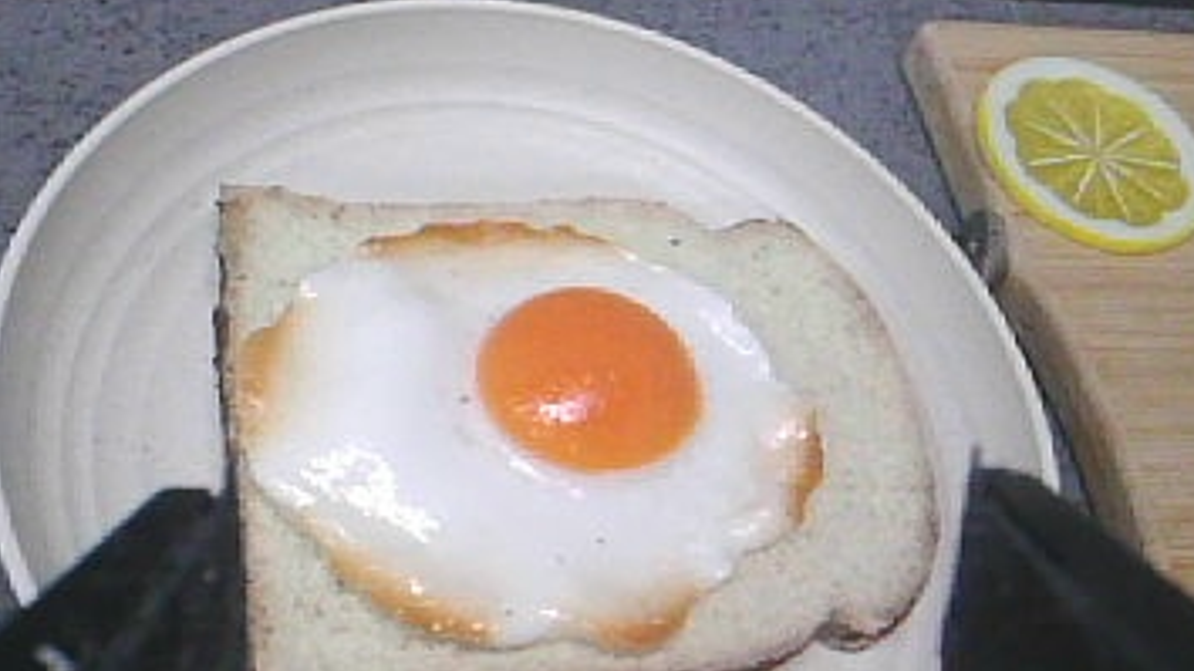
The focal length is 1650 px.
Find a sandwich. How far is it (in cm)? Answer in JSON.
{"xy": [558, 426], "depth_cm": 29.6}
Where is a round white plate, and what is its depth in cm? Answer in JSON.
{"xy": [524, 85], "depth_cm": 36.9}
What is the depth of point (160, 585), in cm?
9.6
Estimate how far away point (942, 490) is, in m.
0.32
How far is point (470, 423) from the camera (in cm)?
29.3
